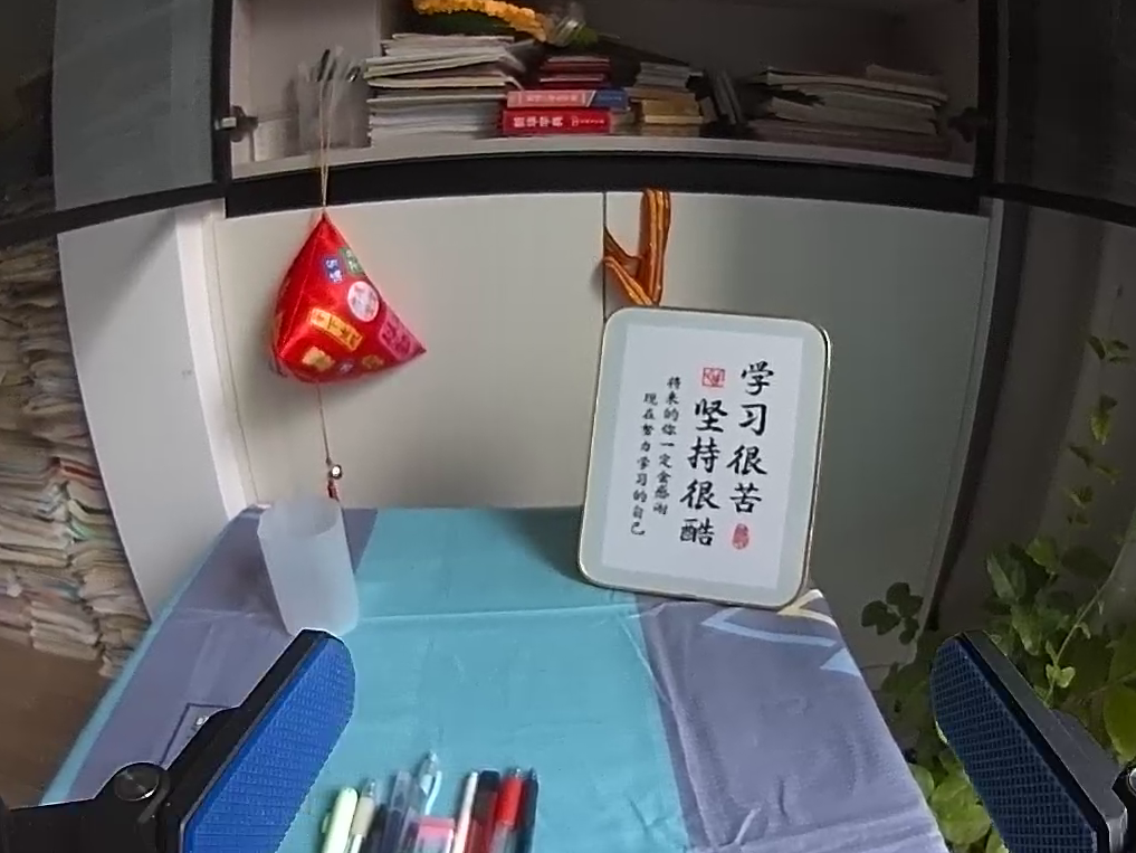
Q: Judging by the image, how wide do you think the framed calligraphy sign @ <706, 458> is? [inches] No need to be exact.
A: about 8 inches
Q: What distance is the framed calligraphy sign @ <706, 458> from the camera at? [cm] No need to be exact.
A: about 56 centimetres
